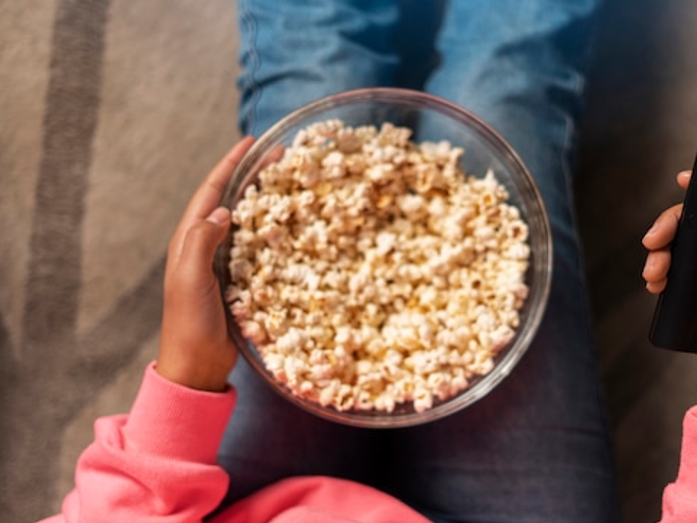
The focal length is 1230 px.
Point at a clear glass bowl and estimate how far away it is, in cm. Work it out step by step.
Position in the image: (472, 161)
Edges: (376, 88), (460, 409)
Size in pixels = sqrt((460 - 376)^2 + (409 - 88)^2) = 332 px
Physical size: about 23.5 cm
Depth = focal length * physical size / size in pixels = 1230 * 23.5 / 332 = 87.1 cm
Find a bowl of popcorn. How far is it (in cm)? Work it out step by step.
Position in the image: (383, 259)
Edges: (352, 91), (415, 424)
Size in pixels = sqrt((415 - 352)^2 + (424 - 91)^2) = 339 px
Physical size: about 23.6 cm
Depth = focal length * physical size / size in pixels = 1230 * 23.6 / 339 = 85.6 cm
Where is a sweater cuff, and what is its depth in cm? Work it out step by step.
Position in the image: (178, 419)
Edges: (129, 413), (226, 425)
Size in pixels = sqrt((226 - 129)^2 + (425 - 413)^2) = 98 px
Physical size: about 6.4 cm
Depth = focal length * physical size / size in pixels = 1230 * 6.4 / 98 = 80.3 cm
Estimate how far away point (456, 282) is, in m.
0.872
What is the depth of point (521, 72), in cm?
91.0
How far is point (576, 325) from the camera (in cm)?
91.9
